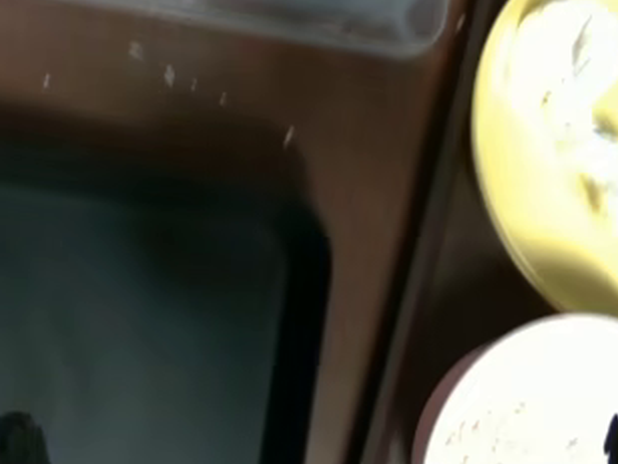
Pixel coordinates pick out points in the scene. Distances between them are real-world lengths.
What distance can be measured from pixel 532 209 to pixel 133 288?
168 mm

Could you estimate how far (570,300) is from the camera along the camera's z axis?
0.276 m

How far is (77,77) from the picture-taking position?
25.6 centimetres

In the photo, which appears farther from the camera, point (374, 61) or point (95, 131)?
point (374, 61)

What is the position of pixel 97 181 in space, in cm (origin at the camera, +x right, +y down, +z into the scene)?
(-8.1, -1.9, 25.2)

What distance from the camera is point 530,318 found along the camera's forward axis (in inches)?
10.96

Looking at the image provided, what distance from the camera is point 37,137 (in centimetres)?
25.1

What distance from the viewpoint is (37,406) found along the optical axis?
240 mm

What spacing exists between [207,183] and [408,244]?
0.284 feet

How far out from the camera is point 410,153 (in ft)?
0.912

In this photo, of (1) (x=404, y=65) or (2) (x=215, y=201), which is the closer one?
(2) (x=215, y=201)

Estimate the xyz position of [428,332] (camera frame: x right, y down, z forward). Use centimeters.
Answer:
(5.0, 4.1, 27.0)

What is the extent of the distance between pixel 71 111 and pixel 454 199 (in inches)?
6.30

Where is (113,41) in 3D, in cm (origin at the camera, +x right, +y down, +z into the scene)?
(-7.8, -7.6, 26.0)

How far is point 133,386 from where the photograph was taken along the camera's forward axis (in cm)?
24.7

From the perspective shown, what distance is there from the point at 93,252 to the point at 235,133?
0.072m

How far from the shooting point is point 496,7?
0.285 metres

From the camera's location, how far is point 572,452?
0.272 metres

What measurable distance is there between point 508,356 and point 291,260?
9.6 cm

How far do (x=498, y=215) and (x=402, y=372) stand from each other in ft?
0.247
